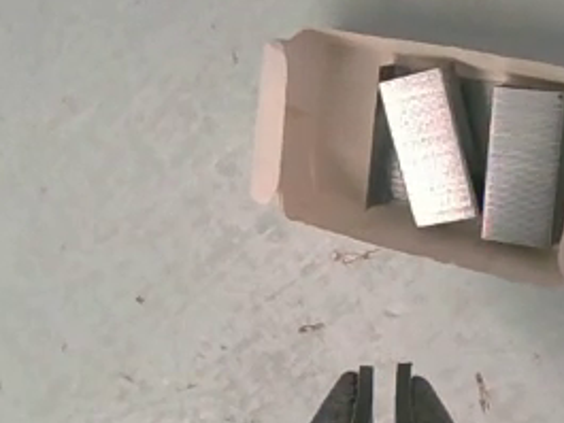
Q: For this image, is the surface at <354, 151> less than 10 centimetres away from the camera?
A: No
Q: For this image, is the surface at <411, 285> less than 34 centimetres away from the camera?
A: Yes
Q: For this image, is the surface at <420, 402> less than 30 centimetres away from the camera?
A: Yes
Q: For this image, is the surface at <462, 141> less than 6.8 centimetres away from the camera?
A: No
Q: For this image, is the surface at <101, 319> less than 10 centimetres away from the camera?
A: No
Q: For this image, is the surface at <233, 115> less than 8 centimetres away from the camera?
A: No
